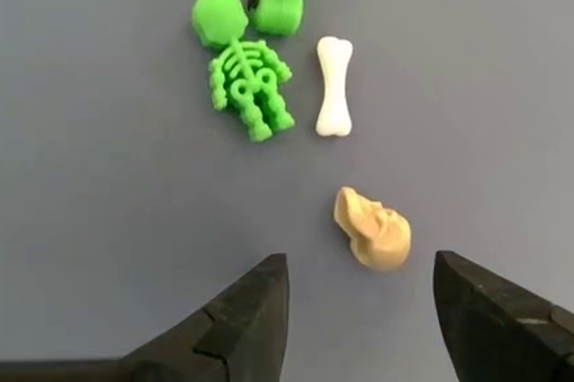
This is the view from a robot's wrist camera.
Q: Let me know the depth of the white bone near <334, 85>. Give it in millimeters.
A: 109 mm
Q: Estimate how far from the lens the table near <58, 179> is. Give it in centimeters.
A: 9.6 cm
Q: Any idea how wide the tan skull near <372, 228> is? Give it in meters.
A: 0.016 m
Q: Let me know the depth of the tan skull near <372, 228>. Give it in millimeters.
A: 110 mm
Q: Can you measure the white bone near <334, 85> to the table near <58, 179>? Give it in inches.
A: 2.7 in
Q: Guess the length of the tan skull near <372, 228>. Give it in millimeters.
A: 23 mm
